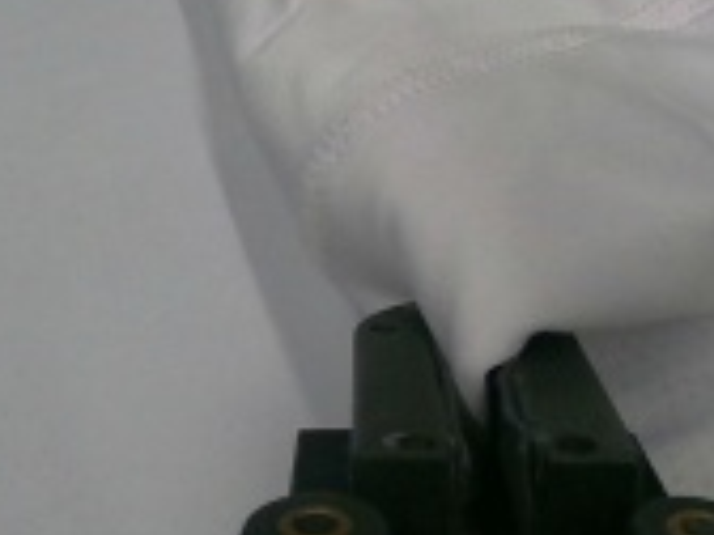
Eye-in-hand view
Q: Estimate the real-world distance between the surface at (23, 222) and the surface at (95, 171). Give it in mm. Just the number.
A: 13
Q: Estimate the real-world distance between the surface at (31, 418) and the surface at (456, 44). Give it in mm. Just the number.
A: 75
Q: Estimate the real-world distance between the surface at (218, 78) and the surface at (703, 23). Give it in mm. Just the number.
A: 67
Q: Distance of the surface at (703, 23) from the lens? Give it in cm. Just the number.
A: 12.5
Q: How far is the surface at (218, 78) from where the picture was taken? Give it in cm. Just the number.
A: 13.3
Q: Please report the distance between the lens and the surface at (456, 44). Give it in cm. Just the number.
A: 12.6
